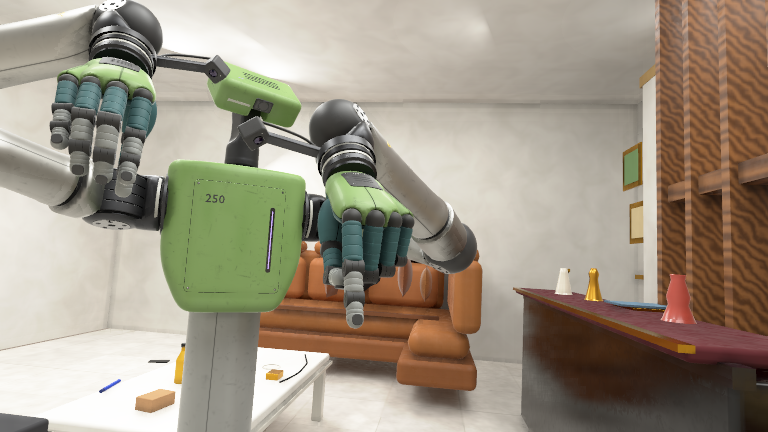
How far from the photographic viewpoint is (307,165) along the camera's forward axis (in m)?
5.575

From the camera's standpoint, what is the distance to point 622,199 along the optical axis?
502.8 centimetres

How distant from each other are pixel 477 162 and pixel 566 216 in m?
1.256

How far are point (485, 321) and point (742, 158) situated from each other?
12.559ft

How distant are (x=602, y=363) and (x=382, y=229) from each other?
1.727 m

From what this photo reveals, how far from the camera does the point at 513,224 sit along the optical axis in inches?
203.03

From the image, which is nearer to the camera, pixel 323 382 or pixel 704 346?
pixel 704 346

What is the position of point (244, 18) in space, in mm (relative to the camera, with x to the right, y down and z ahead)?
(-1239, -1754, 3720)

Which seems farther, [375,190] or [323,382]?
[323,382]

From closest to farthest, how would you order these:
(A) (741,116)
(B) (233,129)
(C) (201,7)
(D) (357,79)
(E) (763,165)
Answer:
(B) (233,129) → (E) (763,165) → (A) (741,116) → (C) (201,7) → (D) (357,79)

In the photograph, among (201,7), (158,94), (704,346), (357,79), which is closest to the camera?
(704,346)

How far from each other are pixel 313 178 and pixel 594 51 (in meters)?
3.488

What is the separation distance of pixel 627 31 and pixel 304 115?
3.782m

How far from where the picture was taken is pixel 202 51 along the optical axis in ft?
14.403

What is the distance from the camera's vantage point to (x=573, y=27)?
3.572m

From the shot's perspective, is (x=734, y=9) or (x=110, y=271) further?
(x=110, y=271)

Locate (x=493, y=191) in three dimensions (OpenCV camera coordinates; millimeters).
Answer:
(1367, -306, 5230)

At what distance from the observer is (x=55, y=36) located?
1.555ft

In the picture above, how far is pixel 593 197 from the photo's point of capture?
5.072 meters

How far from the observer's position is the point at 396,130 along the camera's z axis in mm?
5472

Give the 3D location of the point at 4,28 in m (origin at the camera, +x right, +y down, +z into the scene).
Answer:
(-0.429, -0.212, 0.473)

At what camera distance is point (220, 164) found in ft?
2.766

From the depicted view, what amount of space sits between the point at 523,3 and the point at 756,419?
3165 millimetres
